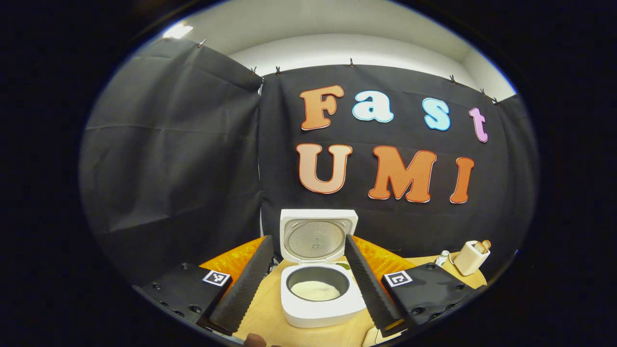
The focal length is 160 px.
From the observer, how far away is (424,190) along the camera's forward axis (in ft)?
2.122

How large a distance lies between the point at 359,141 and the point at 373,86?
0.417 m

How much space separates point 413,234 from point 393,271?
2.840ft

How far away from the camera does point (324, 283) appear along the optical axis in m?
0.452

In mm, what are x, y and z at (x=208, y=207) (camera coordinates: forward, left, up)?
(658, 511, -188)

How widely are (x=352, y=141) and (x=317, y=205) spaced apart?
18.10 inches

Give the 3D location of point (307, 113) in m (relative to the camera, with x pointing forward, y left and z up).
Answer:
(0.882, 0.007, 0.437)

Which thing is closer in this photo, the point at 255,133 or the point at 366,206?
the point at 366,206

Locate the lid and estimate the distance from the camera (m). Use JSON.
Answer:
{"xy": [318, 235], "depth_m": 0.444}

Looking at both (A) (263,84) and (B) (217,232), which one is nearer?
(B) (217,232)

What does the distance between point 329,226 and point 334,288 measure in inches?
11.87

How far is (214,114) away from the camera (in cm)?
65.6

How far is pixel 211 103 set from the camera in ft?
2.036

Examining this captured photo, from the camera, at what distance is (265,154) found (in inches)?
39.37

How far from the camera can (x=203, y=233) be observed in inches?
23.90

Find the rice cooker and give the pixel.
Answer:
(322, 301)

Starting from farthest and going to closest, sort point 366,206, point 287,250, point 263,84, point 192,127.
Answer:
point 263,84 → point 366,206 → point 192,127 → point 287,250

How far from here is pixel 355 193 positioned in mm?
803

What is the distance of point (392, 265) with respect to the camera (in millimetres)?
81
